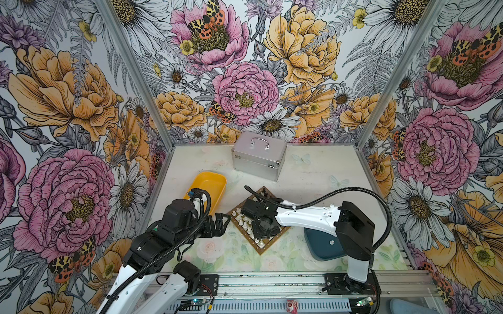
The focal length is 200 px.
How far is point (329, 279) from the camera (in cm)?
76.0
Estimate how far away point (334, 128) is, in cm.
120.9
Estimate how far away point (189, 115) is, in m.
1.124
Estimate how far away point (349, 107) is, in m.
1.097
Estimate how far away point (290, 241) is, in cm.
86.5
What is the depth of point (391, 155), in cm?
100.8
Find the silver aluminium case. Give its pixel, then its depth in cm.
(252, 153), 99.3 cm
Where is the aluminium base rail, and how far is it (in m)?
(312, 285), 0.767 m
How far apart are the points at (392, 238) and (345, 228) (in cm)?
60.5
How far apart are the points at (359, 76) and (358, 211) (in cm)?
75.1
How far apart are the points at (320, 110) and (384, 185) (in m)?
0.529
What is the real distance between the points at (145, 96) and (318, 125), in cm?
95.1
